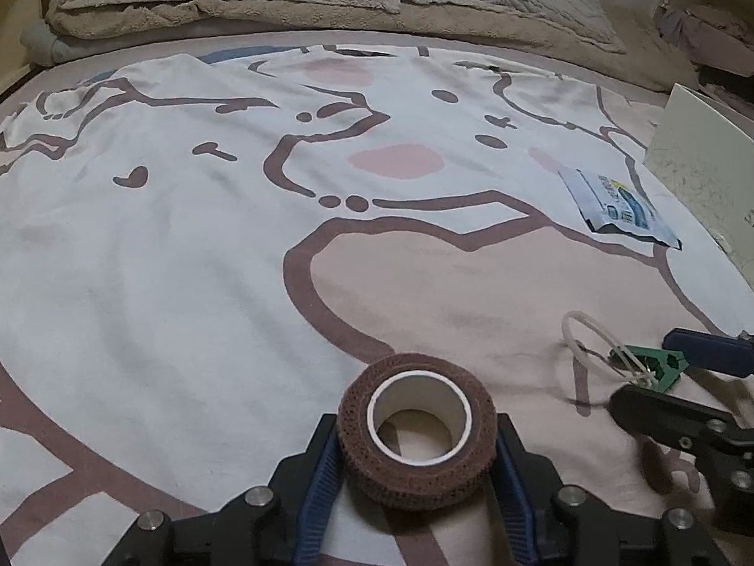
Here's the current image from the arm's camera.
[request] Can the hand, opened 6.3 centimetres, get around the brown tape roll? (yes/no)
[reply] Yes
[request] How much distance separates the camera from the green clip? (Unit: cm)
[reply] 14.9
